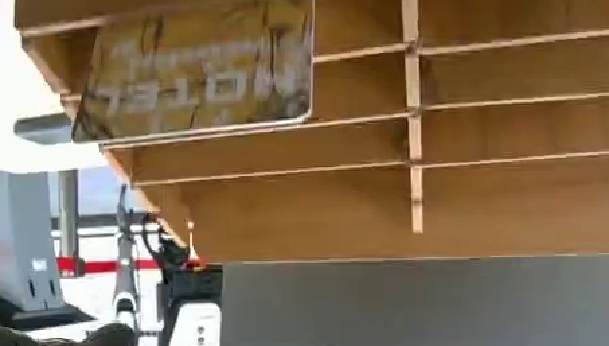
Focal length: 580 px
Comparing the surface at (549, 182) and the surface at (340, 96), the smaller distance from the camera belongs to the surface at (340, 96).
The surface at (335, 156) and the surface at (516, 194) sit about 0.083 metres from each other.
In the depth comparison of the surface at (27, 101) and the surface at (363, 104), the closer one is the surface at (363, 104).
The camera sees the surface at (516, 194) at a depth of 0.245 metres.
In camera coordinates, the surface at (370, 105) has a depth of 0.180 metres.
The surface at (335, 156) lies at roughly 0.205 metres from the camera.
